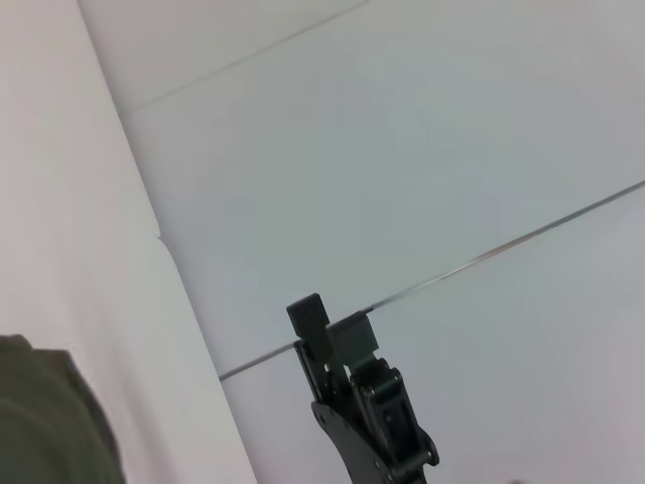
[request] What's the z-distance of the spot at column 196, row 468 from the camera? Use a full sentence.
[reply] The range from the camera to the spot at column 196, row 468 is 20 inches.
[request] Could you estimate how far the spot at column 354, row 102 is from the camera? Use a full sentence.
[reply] The estimated depth of the spot at column 354, row 102 from the camera is 30 inches.
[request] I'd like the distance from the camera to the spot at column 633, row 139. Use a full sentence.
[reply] Seen from the camera, the spot at column 633, row 139 lies at a depth of 28 inches.
